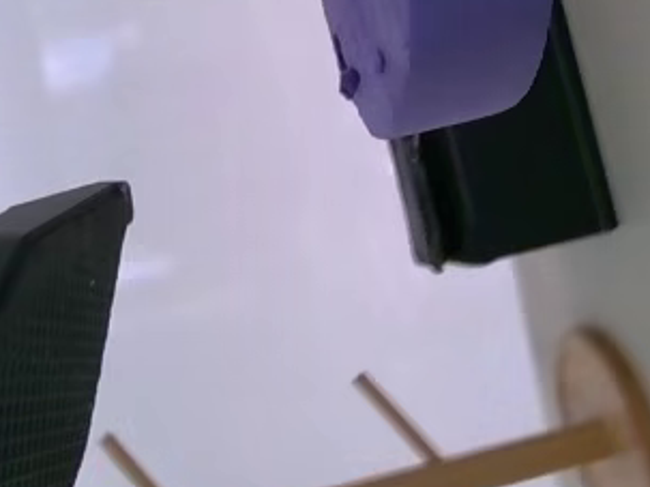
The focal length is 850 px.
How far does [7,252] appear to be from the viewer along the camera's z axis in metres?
0.07

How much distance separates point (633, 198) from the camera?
41.8 centimetres

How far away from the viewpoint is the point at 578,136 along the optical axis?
1.392 feet

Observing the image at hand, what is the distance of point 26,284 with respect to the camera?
0.07 metres

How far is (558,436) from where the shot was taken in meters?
0.49

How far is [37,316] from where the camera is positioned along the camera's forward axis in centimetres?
7.6

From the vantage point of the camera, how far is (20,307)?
0.07 meters

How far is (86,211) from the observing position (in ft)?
0.29

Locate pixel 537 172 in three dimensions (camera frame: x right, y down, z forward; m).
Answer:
(0.106, -0.036, 0.424)

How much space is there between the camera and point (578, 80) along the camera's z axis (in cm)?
42.8
